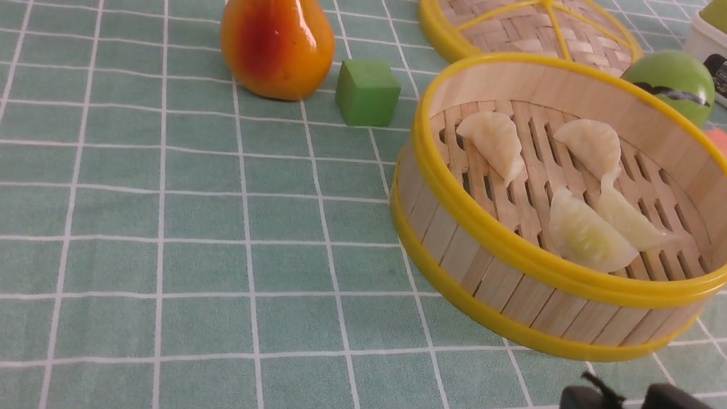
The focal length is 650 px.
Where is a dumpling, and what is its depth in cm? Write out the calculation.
Pixel: (489, 128)
Endpoints: (473, 114), (524, 169)
Size in pixels = √((524 − 473)² + (169 − 114)²) = 75 px
Actual size ≈ 5.1 cm
Distance = focal length × actual size / size in pixels = 650 × 5.1 / 75 = 44.2 cm
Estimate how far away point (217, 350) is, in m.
0.336
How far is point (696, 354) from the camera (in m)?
0.439
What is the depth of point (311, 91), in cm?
47.7
